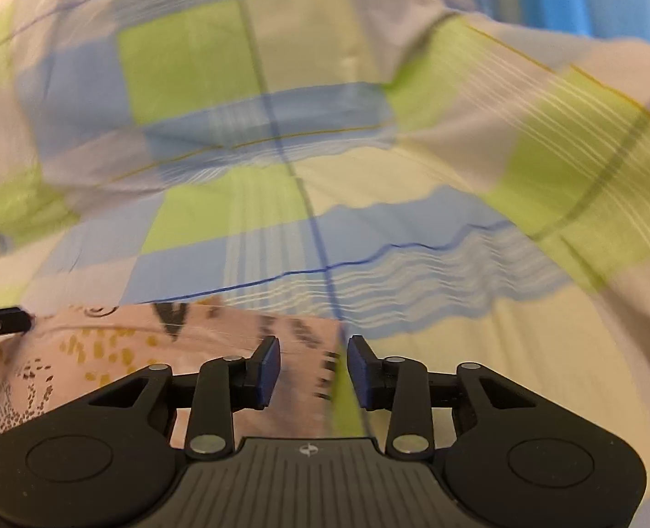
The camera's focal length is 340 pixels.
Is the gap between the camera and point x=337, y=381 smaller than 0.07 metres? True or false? False
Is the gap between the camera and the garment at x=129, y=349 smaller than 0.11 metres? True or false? False
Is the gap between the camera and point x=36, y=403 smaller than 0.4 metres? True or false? True
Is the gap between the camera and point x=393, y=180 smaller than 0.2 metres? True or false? False
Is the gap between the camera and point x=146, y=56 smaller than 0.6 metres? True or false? True
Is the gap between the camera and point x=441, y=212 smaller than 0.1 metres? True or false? False
